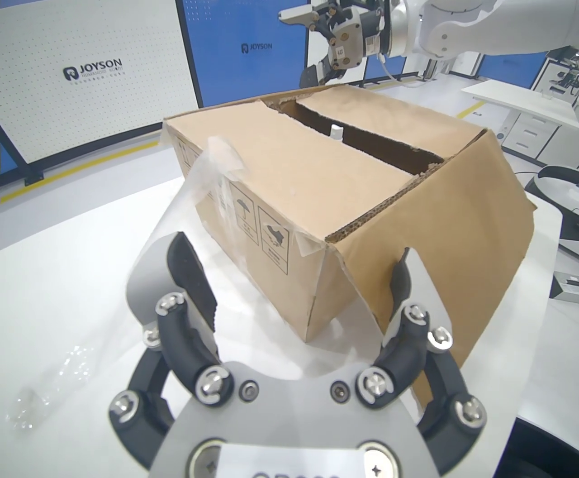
The spot at [123, 113] appears at a camera distance of 1.72 m.
Subtracting the depth of the spot at [483, 132] from that of the spot at [147, 19] gives 1.22 m.
From the lens, the spot at [105, 68] is about 1.47 m away.
